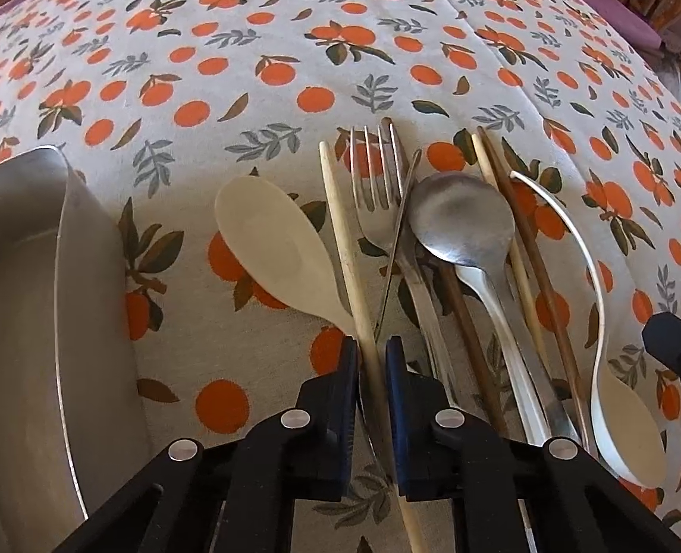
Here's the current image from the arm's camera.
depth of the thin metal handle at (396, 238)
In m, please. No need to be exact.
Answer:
0.15 m.
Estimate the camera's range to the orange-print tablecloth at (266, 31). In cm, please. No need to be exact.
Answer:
21 cm.
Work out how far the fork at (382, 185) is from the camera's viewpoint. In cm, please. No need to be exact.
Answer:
17 cm.
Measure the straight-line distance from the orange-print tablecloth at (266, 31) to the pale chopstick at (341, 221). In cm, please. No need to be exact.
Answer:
17 cm.
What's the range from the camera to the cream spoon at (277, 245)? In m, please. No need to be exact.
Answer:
0.15 m.
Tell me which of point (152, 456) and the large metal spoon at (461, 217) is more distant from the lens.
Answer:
The large metal spoon at (461, 217).
